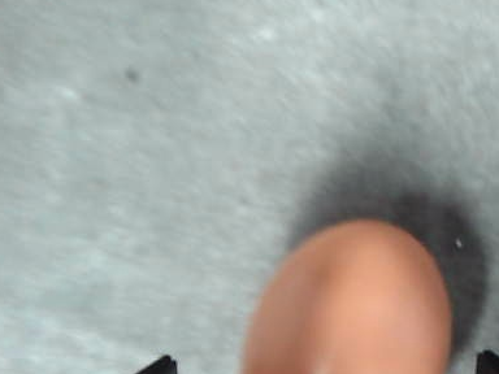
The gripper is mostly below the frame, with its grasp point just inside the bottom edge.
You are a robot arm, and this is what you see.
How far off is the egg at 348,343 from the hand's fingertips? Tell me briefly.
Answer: The egg at 348,343 sits 1.5cm from the gripper's fingertips.
